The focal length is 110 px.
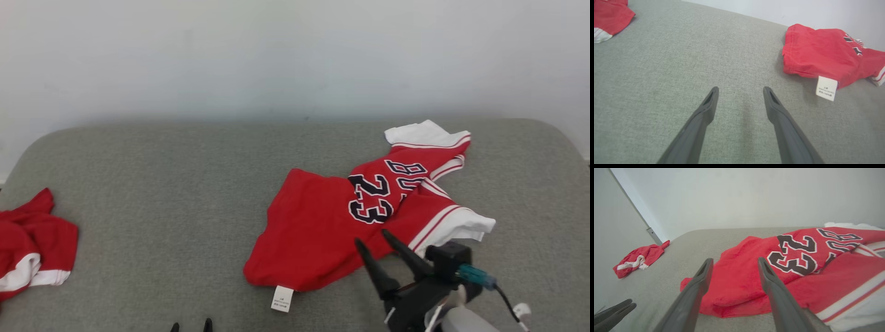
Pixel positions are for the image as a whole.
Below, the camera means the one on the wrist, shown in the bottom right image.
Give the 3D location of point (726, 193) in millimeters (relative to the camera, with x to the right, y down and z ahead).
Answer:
(-70, -343, 574)

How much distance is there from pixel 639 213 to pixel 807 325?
128.0 centimetres

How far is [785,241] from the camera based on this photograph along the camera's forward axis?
23.0cm

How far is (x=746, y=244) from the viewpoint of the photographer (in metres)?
0.29

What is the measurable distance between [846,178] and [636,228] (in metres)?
1.34

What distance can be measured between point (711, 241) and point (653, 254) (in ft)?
0.84

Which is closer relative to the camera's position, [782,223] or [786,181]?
[786,181]

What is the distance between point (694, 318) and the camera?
69 millimetres

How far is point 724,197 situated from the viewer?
59.6cm

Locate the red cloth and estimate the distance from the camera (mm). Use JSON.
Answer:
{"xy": [741, 277], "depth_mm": 222}

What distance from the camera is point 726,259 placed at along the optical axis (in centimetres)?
27.4

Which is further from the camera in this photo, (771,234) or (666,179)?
(666,179)

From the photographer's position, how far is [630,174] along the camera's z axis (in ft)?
2.54

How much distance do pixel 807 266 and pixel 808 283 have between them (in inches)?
1.20

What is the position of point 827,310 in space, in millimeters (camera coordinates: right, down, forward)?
(118, 70, 145)

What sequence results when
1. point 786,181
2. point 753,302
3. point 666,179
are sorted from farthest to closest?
point 666,179 → point 786,181 → point 753,302

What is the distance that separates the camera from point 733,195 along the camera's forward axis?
1.866 feet

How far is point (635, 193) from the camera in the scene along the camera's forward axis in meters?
0.84
